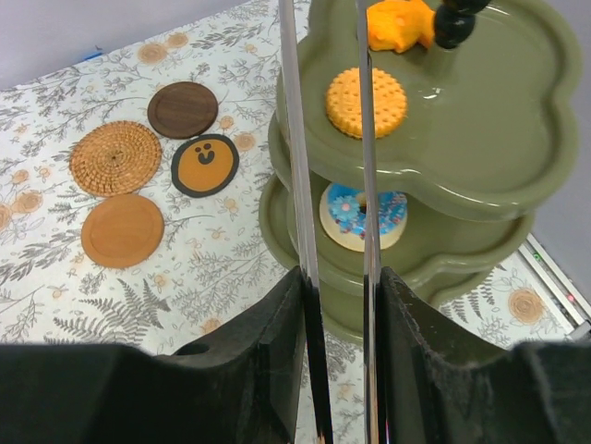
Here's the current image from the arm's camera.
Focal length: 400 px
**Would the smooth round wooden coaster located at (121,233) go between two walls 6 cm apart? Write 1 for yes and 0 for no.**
0

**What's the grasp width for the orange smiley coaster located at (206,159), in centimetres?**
About 8.5 cm.

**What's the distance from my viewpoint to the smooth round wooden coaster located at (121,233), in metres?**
About 0.453 m.

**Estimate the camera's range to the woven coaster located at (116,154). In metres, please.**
About 0.490 m.

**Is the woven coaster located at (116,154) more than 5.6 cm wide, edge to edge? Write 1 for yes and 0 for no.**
1

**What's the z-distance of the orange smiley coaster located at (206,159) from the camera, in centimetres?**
About 49.9 cm.

